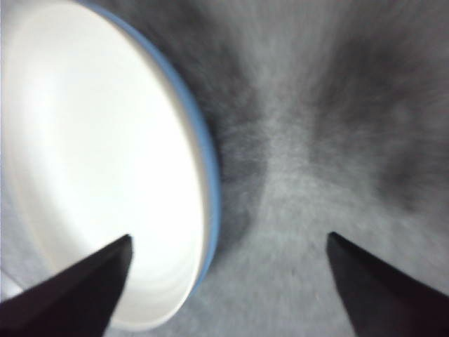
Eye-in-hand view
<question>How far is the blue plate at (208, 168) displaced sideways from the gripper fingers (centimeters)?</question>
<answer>left by 1.1 cm</answer>
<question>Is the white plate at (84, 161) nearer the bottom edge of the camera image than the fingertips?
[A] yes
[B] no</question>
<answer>B</answer>
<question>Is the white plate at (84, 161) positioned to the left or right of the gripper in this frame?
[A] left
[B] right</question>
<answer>A</answer>
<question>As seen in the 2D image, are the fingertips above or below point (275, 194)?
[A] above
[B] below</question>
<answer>B</answer>
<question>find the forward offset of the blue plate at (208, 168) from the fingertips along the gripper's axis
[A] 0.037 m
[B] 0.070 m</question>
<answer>A</answer>
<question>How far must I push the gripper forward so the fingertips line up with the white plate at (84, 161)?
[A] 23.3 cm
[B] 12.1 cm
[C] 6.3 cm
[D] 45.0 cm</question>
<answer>B</answer>
